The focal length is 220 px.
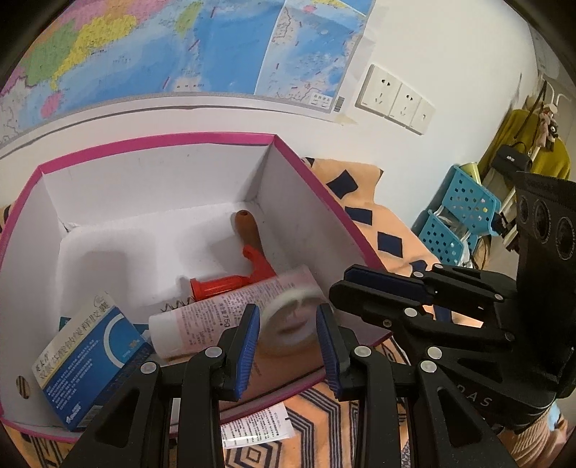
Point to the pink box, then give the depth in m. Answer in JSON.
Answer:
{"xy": [307, 175], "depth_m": 0.201}

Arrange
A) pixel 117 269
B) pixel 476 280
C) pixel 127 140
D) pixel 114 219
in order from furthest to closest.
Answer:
pixel 114 219 → pixel 117 269 → pixel 127 140 → pixel 476 280

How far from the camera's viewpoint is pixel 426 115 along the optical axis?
36.5 centimetres

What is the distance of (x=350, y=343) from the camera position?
85mm

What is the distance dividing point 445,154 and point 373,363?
29.07 inches

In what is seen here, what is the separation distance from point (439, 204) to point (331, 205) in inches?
31.94

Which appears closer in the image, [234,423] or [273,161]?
[234,423]

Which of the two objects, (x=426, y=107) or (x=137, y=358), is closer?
(x=137, y=358)

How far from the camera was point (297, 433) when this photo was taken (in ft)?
0.467

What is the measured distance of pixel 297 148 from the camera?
0.329 m

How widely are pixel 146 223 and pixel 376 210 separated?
40.3cm

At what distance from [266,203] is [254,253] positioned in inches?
3.49

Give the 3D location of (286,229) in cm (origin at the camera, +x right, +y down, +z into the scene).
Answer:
(-0.3, -2.8, 25.1)

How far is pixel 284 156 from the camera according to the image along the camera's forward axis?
22.5cm

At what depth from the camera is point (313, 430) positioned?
5.79 inches

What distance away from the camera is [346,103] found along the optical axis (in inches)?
11.49

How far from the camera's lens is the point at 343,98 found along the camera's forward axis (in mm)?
284

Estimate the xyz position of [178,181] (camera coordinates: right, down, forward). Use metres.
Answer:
(-0.128, -0.083, 0.225)
